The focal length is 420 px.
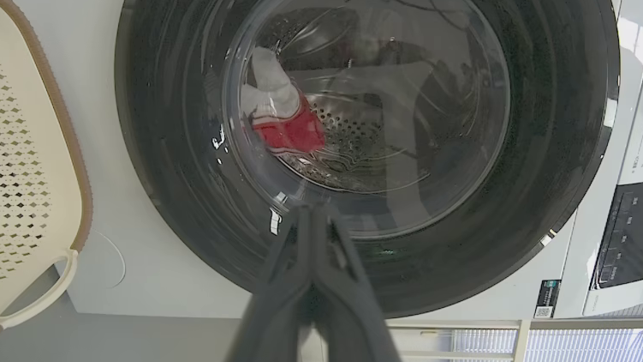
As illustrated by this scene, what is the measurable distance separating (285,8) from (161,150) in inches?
7.18

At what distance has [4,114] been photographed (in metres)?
0.426

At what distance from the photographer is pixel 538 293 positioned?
50.0cm

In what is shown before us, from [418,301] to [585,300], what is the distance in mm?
220

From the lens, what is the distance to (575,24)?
311 millimetres

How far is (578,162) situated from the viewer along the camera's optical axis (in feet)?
1.198

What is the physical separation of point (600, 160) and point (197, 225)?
0.390 meters

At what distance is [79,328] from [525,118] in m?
0.670

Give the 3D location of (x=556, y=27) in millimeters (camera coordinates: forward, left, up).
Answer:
(318, -187, 122)

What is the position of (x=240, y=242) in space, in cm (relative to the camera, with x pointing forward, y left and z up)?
(45.0, 8.6, -6.5)

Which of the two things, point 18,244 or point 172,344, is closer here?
point 18,244

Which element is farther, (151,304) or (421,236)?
(151,304)

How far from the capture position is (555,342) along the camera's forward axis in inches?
55.66

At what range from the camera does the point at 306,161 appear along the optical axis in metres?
0.508

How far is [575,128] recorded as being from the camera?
353mm

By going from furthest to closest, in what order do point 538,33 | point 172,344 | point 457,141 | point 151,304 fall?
1. point 172,344
2. point 151,304
3. point 457,141
4. point 538,33

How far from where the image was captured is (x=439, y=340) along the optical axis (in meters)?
1.311

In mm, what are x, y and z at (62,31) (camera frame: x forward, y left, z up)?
(394, 255, 147)

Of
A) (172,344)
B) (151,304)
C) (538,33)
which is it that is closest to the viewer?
(538,33)

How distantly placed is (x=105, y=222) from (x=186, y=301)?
0.148 meters

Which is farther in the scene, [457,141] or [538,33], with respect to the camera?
[457,141]

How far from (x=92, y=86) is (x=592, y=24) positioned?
1.526 feet

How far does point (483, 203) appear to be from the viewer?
1.366 ft
